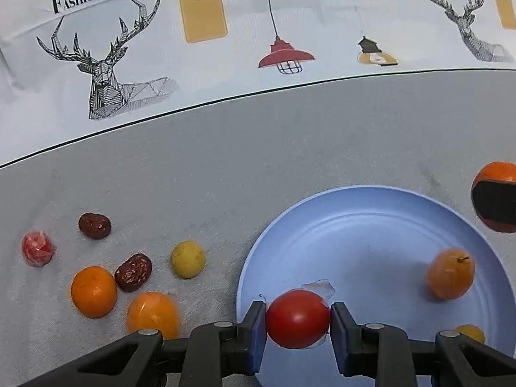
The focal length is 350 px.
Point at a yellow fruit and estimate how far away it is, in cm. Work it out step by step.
Position in the image: (188, 256)
Endpoints: (183, 241), (192, 277)
Size in the image = √((192 - 183)² + (277 - 241)²) = 37 px
Actual size ≈ 2.7 cm
Depth = focal length · actual size / size in the image = 350 · 2.7 / 37 = 25.5 cm
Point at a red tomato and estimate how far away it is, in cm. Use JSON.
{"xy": [299, 319], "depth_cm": 13.9}
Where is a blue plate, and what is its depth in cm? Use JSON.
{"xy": [371, 241], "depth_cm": 27.0}
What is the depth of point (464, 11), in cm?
51.3
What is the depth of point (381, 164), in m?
0.331
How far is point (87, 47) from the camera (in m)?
0.376
